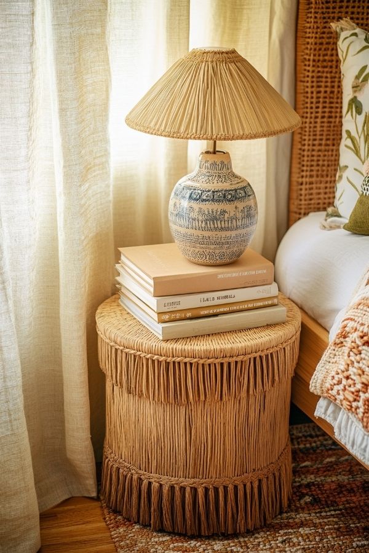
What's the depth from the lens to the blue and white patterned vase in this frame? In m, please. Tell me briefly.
2.22 metres, roughly.
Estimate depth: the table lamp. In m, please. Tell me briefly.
2.11 metres, roughly.
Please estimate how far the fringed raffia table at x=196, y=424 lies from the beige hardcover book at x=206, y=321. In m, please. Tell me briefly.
My estimate is 0.24 metres.
